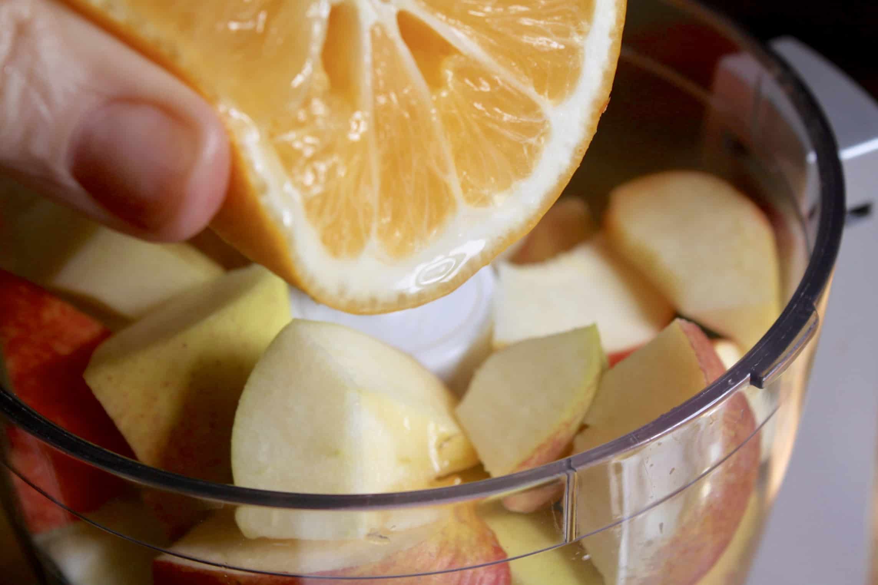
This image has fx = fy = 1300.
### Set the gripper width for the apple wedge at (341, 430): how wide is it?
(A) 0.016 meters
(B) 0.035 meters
B

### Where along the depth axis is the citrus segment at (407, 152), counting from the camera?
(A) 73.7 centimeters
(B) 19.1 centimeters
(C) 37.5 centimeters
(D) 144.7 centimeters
B

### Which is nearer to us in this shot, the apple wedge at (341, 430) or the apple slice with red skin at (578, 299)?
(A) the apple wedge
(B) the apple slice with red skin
A

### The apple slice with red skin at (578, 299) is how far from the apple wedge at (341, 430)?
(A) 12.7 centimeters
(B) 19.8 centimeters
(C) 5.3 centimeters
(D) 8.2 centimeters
D

